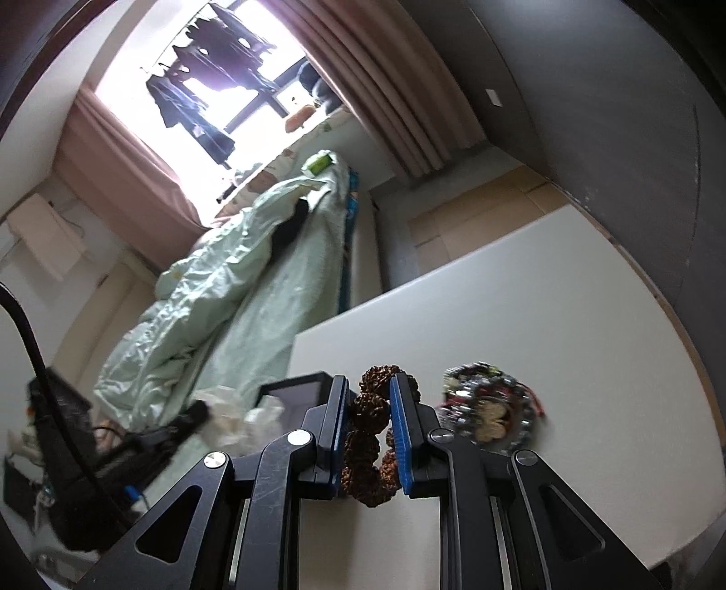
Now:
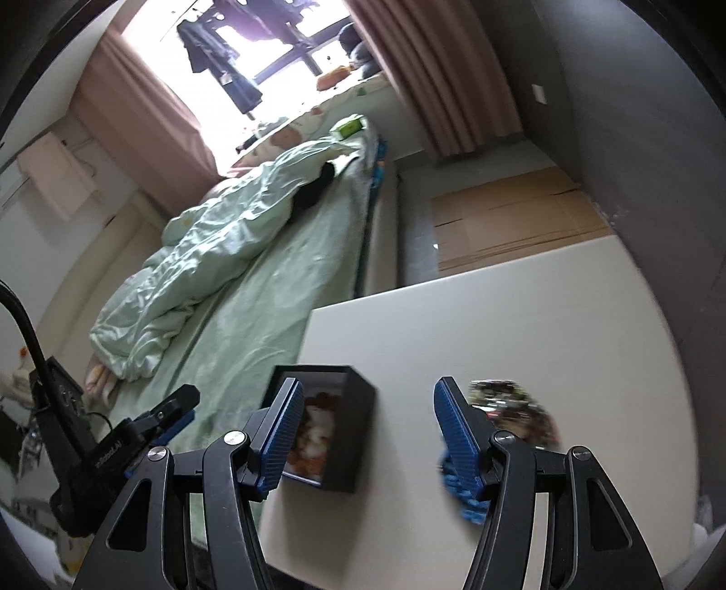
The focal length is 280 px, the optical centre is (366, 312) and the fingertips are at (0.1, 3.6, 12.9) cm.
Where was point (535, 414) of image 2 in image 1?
[512, 389]
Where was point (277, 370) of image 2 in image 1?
[262, 390]
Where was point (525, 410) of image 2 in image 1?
[501, 388]
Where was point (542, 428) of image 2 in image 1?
[523, 402]
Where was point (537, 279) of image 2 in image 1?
[503, 263]
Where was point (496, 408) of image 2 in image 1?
[471, 391]
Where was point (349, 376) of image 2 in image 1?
[322, 384]
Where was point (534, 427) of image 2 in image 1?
[513, 403]
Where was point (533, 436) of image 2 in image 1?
[514, 412]
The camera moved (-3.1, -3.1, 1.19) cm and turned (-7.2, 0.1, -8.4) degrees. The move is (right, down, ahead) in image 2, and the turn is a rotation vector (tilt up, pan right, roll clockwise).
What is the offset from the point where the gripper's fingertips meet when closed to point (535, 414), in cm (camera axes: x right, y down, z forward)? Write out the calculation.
In image 1: (512, 389)
Lens distortion: too large to triangulate
Estimated depth ≈ 17.9 cm
Right of the camera ≈ 13.1 cm
Down from the camera ≈ 7.9 cm
Offset = (right, down, depth) - fingertips = (13.1, 7.9, 17.9) - (0.1, 3.6, 12.9) = (13.0, 4.3, 5.0) cm
If I closed now, would that point be between the fingertips? no
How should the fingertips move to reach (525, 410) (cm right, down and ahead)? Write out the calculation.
In image 1: (501, 388)
Lens distortion: too large to triangulate
Estimated depth ≈ 18.3 cm
Right of the camera ≈ 12.3 cm
Down from the camera ≈ 7.6 cm
Offset = (right, down, depth) - fingertips = (12.3, 7.6, 18.3) - (0.1, 3.6, 12.9) = (12.2, 4.0, 5.4) cm
If I closed now, would that point be between the fingertips? no
